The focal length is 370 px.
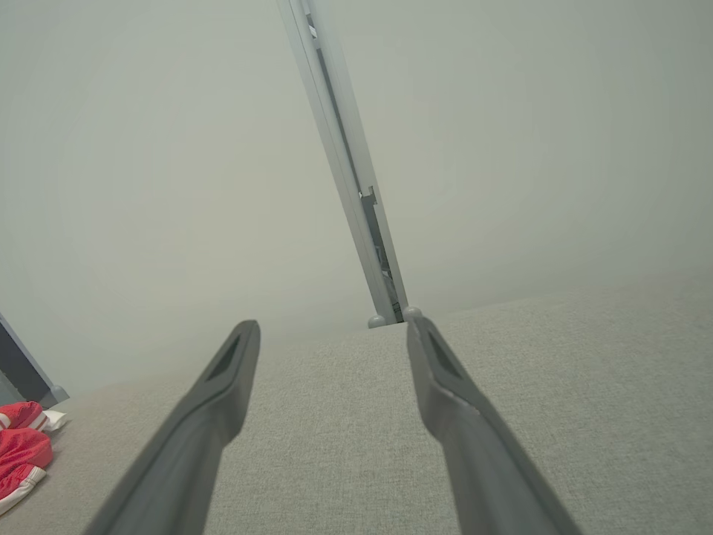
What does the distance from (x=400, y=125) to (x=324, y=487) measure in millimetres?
559

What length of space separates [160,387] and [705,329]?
596mm

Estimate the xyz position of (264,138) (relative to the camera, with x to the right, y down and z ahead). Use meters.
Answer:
(-0.164, -0.228, 0.659)

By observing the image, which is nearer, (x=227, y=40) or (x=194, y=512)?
(x=194, y=512)

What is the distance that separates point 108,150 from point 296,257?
0.418 meters

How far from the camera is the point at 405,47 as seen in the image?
596 millimetres

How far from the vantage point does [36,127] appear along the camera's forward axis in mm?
682

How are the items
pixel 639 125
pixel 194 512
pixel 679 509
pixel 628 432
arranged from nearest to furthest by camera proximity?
pixel 194 512
pixel 679 509
pixel 628 432
pixel 639 125

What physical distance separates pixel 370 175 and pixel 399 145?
2.78 inches

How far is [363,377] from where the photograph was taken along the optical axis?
36.4 centimetres

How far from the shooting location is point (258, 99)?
638mm

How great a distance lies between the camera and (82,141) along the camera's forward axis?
2.247 ft

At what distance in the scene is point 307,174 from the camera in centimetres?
67.5

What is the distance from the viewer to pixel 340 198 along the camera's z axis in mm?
687

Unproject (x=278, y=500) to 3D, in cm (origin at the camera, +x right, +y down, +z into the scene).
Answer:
(-5.6, 16.8, 24.8)

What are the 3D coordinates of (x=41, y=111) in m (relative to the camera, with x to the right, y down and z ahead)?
(-0.605, -0.304, 0.670)

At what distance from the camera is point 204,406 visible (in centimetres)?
7.0

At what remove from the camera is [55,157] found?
700 mm

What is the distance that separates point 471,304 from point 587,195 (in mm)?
263

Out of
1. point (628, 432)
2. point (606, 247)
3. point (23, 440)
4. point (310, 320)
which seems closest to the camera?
point (628, 432)

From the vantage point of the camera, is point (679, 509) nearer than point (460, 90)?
Yes

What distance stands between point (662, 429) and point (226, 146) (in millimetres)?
692

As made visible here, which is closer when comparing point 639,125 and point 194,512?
point 194,512
